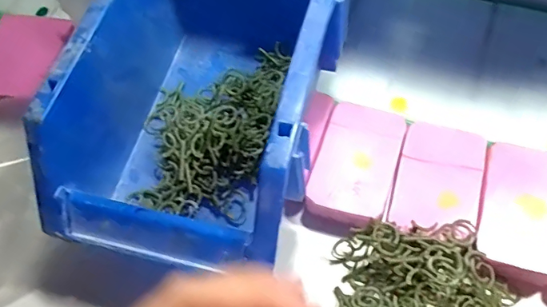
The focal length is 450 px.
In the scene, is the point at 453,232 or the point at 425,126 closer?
the point at 453,232

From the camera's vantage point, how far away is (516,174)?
0.819ft

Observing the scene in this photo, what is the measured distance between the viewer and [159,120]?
286mm

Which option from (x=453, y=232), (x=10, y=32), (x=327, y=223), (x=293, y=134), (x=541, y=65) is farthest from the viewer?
(x=10, y=32)

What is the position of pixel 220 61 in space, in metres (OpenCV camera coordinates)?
(-0.035, -0.060, 0.301)

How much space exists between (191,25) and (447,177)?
192 mm

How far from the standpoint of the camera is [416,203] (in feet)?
0.816

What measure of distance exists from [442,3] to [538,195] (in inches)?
6.16

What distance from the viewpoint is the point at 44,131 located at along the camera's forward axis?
205 mm

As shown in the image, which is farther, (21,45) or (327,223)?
(21,45)

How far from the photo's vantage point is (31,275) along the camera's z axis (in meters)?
0.270

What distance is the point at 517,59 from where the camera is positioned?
11.84 inches

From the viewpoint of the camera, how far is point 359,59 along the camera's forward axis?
30.4cm

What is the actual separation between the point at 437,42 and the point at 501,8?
5.6cm

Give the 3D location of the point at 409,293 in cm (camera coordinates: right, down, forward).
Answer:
(7.0, 7.2, 23.2)

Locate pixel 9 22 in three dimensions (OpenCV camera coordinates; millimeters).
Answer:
(-190, -94, 333)

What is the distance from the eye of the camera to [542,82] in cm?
29.1

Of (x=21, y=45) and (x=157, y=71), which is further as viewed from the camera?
(x=21, y=45)

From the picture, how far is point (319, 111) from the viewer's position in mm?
283

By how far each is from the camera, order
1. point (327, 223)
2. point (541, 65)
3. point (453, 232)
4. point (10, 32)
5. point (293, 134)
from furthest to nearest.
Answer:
point (10, 32) → point (541, 65) → point (327, 223) → point (453, 232) → point (293, 134)

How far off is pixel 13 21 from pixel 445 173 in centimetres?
31.5

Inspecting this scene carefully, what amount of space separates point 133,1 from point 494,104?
0.739ft

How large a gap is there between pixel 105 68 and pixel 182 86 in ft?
0.210
